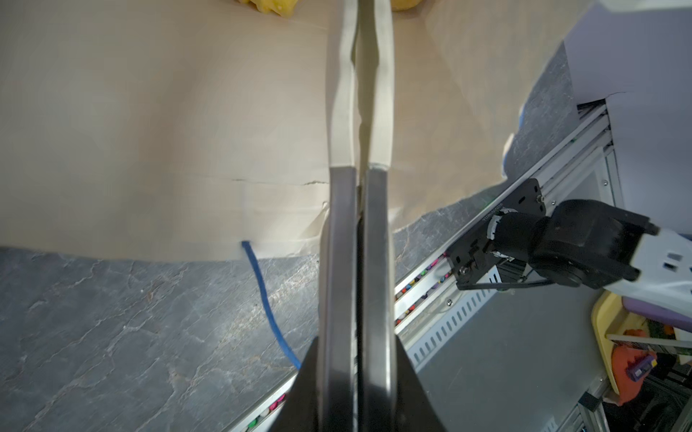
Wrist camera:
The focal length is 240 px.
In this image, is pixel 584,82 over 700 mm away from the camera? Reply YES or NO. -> NO
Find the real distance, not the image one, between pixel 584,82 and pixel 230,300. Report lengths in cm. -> 63 cm
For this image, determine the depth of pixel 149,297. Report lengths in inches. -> 9 in
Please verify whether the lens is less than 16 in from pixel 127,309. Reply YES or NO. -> YES
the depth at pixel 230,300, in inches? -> 10 in
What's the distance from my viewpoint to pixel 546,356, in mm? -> 464 mm
